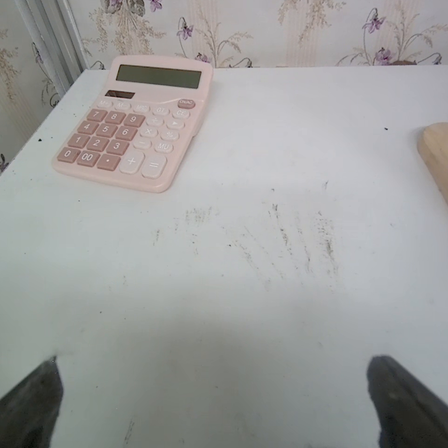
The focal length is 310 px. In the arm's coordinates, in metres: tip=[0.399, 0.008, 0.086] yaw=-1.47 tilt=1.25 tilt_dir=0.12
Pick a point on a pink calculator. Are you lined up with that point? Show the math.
Pink calculator: at (125, 146)
Going straight down, the gripper lands at: (228, 431)
Error right in the image ≈ -0.088 m
Error up in the image ≈ 0.198 m
Image right, in the arm's axes = (cos(yaw), sin(yaw)) = (cos(-1.47), sin(-1.47)) = (0.101, -0.995)
Image up, in the arm's axes = (-sin(yaw), cos(yaw)) = (0.995, 0.101)
Move = error right × image right + error up × image up = -0.088 × (0.101, -0.995) + 0.198 × (0.995, 0.101) = (0.188, 0.108) m
New position = tip + move = (0.399, 0.008) + (0.188, 0.108) = (0.587, 0.116) m
Distance to move = √(0.188² + 0.108²) = 0.217 m
Lined up (within 0.02 m)? 0.217 ≥ 0.02, so no
